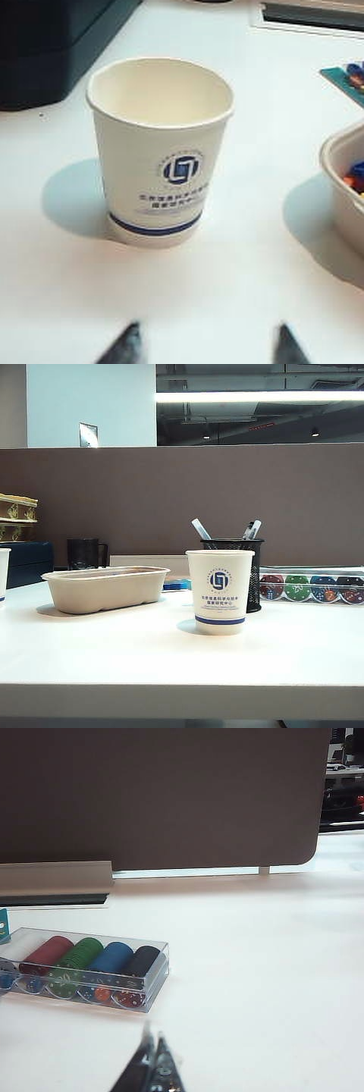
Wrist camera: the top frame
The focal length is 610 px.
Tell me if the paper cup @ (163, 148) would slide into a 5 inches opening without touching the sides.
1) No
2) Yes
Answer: 2
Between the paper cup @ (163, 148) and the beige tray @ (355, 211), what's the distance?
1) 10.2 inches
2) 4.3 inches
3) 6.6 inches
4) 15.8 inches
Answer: 2
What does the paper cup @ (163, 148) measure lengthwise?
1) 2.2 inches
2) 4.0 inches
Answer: 2
